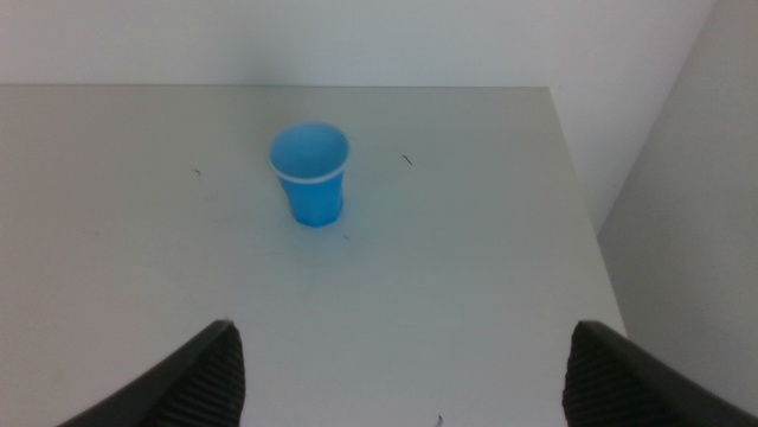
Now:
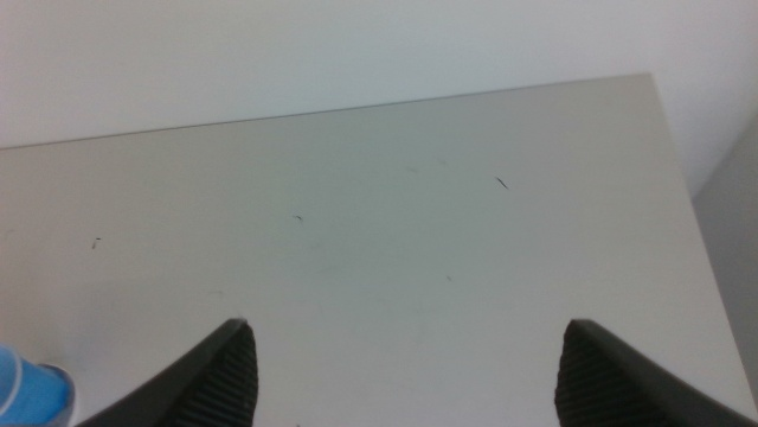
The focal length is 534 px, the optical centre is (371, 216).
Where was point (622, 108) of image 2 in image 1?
[521, 110]
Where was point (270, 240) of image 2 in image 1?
[161, 184]
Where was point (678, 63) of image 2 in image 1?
[572, 80]
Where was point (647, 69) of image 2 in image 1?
[545, 82]
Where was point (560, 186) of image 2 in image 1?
[458, 165]
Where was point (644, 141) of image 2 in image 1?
[538, 137]
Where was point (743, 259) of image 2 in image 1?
[631, 290]
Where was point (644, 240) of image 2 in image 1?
[531, 214]
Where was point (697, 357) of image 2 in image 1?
[571, 317]
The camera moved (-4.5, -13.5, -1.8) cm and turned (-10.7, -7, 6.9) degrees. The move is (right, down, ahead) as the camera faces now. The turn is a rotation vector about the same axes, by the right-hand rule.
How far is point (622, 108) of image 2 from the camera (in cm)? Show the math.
In image 1: (521, 110)
Lens distortion: small
With the camera's turn undone = (521, 110) rotated by (10.7, 7, -6.9) degrees = (584, -30)
Disparity in y = -30 - 108 = -138 px
Pixels from centre = -30 - 216 = -246 px
Depth = (focal length * move down - pixels from centre * move ahead) / disparity = (534 * (-13.5) - (-246) * (-1.8)) / (-138) = (-7209 - 442.8) / (-138) = -7651.8 / (-138) = 55.4 cm
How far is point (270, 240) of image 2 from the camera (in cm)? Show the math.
In image 1: (161, 184)
Lens distortion: small
With the camera's turn undone = (161, 184) rotated by (10.7, 7, -6.9) degrees = (221, 107)
Disparity in y = 107 - 240 = -133 px
Pixels from centre = 107 - 216 = -109 px
Depth = (focal length * move down - pixels from centre * move ahead) / disparity = (534 * (-13.5) - (-109) * (-1.8)) / (-133) = (-7209 - 196.2) / (-133) = -7405.2 / (-133) = 55.7 cm
